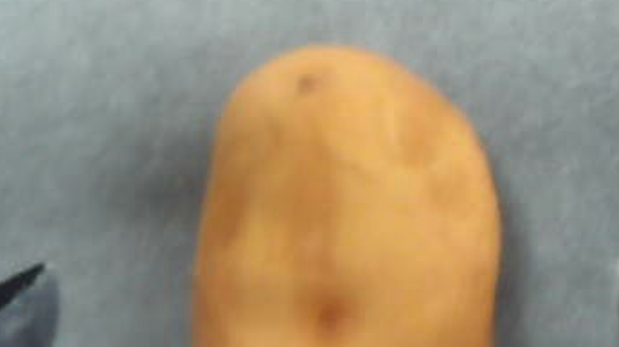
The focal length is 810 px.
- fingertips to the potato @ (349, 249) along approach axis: 0.5 cm
